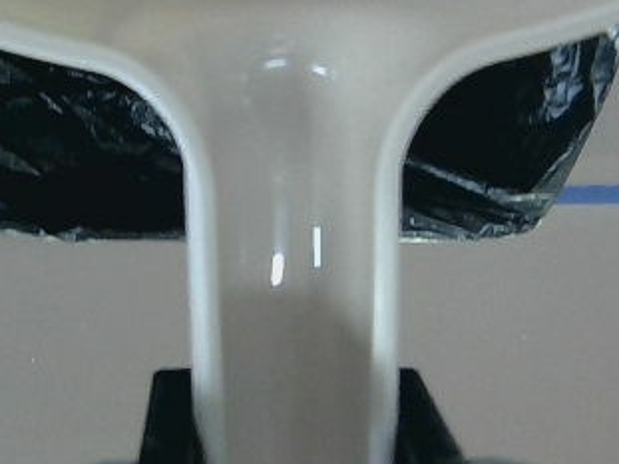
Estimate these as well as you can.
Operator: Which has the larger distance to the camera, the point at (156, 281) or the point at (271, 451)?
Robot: the point at (156, 281)
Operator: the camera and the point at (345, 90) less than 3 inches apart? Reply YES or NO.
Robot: NO
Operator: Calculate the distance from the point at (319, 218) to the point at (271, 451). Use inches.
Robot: 1.5 inches
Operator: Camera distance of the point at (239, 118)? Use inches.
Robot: 5.8 inches
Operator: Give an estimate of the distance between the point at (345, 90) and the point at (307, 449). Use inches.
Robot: 2.2 inches
